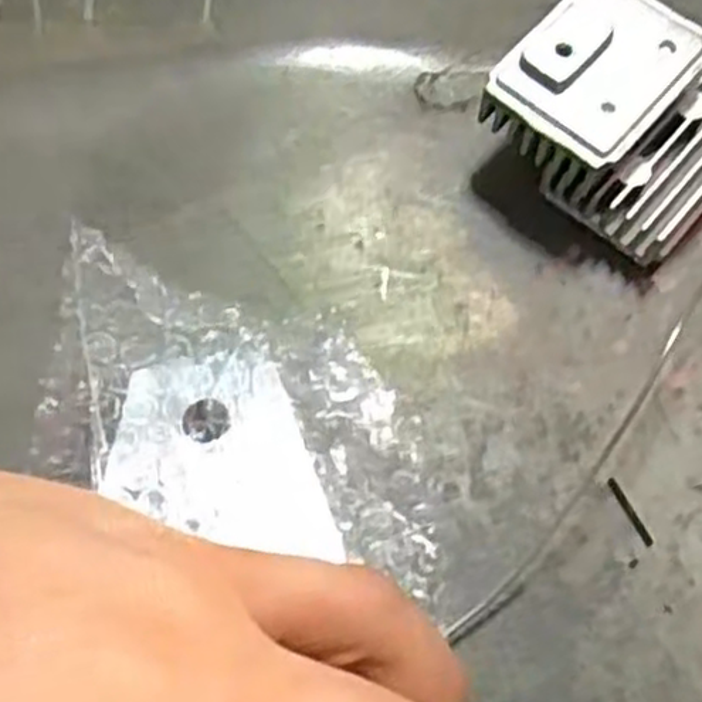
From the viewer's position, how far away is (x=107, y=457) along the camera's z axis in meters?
0.184

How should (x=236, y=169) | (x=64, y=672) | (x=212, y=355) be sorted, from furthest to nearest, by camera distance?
(x=236, y=169), (x=212, y=355), (x=64, y=672)

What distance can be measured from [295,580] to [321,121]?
0.115m

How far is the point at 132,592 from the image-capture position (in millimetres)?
145

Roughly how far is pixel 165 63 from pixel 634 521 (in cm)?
15.2

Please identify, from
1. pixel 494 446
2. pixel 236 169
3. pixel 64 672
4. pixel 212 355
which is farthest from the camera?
pixel 236 169

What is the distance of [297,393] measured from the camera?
182mm

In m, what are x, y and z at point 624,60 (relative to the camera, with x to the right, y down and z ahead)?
(0.059, -0.062, 0.207)

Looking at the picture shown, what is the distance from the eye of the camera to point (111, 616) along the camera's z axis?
0.461 ft

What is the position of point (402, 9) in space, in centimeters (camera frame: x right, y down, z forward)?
(1.4, -9.1, 25.6)

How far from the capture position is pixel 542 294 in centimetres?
21.6

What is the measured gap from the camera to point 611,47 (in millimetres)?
207

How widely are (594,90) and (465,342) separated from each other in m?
0.060

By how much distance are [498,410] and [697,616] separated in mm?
55

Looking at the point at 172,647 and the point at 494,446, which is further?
the point at 494,446

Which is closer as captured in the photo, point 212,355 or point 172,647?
point 172,647

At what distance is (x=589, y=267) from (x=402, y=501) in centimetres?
7.6

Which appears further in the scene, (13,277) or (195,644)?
(13,277)

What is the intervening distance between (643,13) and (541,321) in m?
0.071

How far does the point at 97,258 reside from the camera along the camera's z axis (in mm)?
177

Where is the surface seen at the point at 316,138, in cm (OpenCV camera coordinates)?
(-0.8, -5.0, 22.7)

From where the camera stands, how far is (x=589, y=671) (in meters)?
0.187

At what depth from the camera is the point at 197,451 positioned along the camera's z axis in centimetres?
18.5
